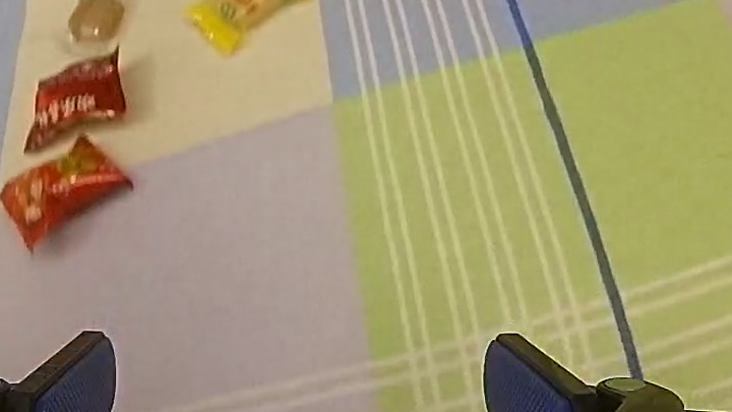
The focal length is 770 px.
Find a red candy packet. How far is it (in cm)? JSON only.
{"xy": [45, 196], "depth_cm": 27.2}
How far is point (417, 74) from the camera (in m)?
0.270
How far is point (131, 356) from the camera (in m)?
0.244
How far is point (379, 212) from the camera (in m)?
0.245
